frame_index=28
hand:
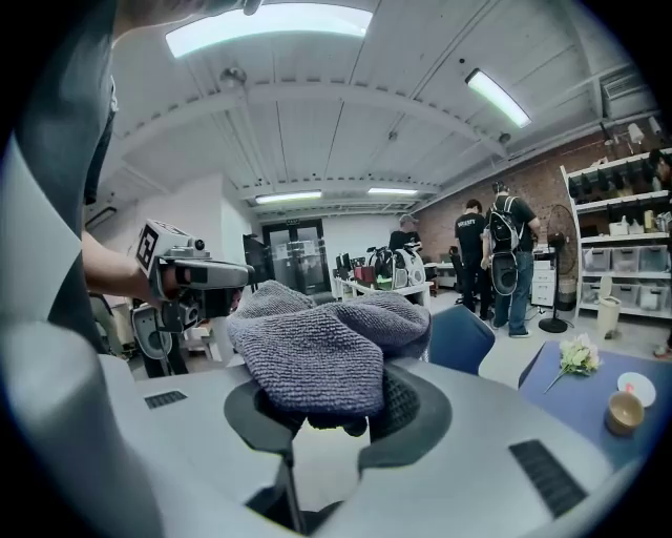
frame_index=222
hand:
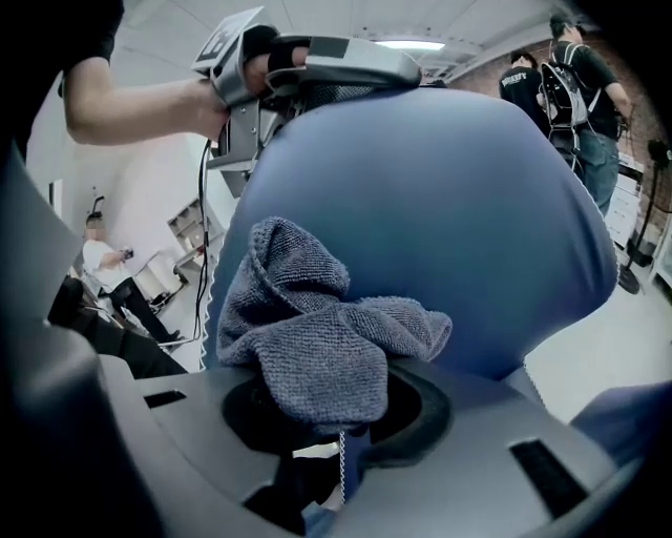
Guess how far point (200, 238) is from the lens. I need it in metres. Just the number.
2.02
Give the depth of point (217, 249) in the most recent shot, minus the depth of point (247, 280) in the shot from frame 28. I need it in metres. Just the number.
1.67
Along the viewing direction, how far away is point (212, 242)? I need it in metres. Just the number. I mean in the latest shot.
1.80
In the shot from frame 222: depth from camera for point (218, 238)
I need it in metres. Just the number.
1.89
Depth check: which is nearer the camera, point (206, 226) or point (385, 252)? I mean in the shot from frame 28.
point (385, 252)
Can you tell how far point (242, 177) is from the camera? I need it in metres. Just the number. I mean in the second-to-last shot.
2.46
